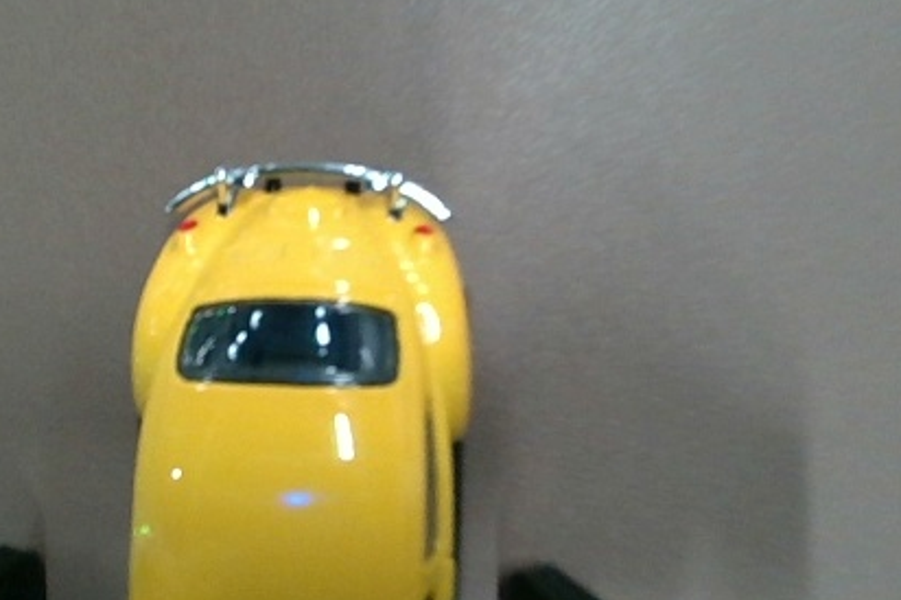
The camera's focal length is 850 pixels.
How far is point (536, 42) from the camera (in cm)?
13.3
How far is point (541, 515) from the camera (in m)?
0.128
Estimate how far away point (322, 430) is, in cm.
9.6
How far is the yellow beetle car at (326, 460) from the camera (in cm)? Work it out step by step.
True size ≈ 3.9 cm
Opposite edges: (136, 457), (456, 463)
Size in the image = √((456 - 136)² + (463 - 457)²) = 320 px
Depth = focal length · true size / size in the image = 850 · 3.9 / 320 = 10.4 cm
